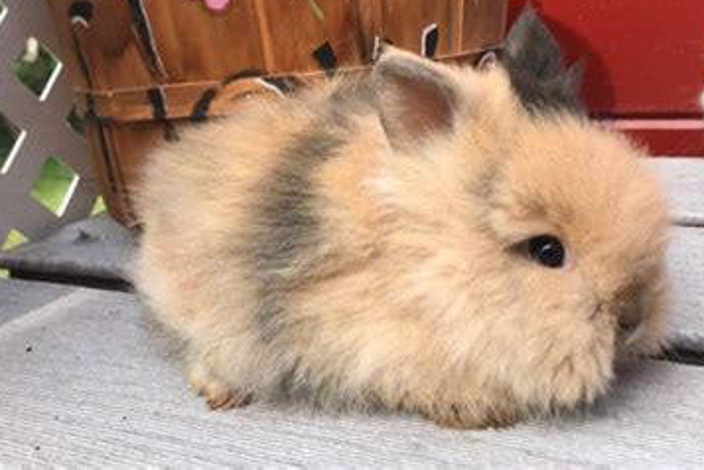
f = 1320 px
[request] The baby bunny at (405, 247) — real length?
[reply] 16.0 cm
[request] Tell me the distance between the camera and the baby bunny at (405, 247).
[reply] 40.3 cm
